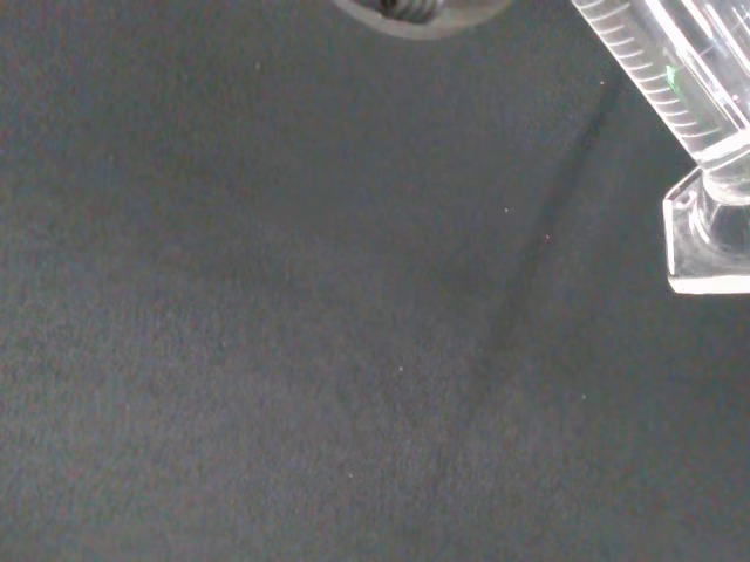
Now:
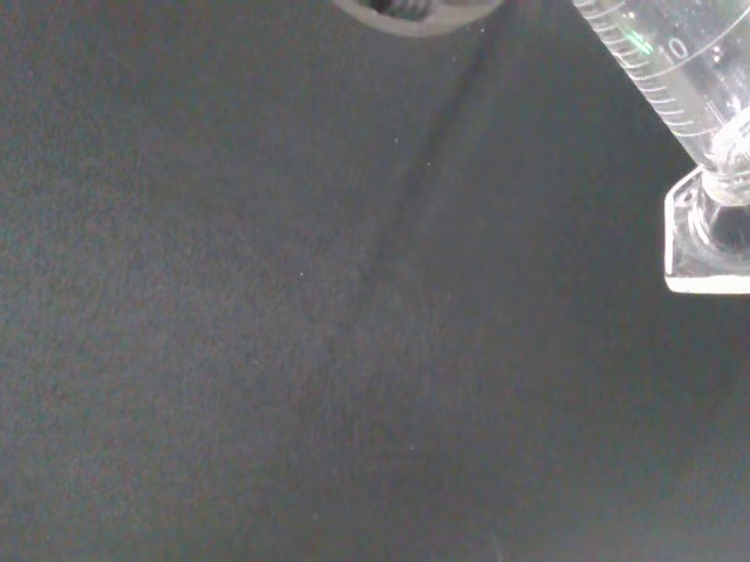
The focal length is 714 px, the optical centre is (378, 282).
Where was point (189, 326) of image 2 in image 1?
[274, 429]
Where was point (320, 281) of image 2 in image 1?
[423, 377]
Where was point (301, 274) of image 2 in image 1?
[401, 368]
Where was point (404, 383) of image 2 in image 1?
[533, 505]
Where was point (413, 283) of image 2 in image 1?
[536, 380]
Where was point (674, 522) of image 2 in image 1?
out of view
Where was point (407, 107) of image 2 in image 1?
[516, 173]
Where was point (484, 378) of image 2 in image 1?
[637, 501]
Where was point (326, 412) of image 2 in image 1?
[437, 539]
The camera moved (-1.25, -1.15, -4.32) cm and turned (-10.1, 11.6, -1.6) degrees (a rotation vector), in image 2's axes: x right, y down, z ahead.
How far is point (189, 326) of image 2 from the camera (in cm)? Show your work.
In image 1: (274, 429)
Lens distortion: small
Corrected for the turn = (274, 429) rotated by (10.1, -11.6, 1.6) degrees = (121, 300)
Shift in x = 121 − 189 = -68 px
Pixels from centre = 121 − 378 = -257 px
Depth = (focal length × move right − pixels from centre × move ahead) / shift = (714 × (-1.25) − (-257) × (-4.32)) / (-68) = (-892.5 − 1110.24) / (-68) = -2002.74 / (-68) = 29.5 cm
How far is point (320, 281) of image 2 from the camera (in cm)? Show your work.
In image 1: (423, 377)
Lens distortion: small
Corrected for the turn = (423, 377) rotated by (10.1, -11.6, 1.6) degrees = (277, 250)
Shift in x = 277 − 320 = -43 px
Pixels from centre = 277 − 378 = -101 px
Depth = (focal length × move right − pixels from centre × move ahead) / shift = (714 × (-1.25) − (-101) × (-4.32)) / (-43) = (-892.5 − 436.32) / (-43) = -1328.82 / (-43) = 30.9 cm
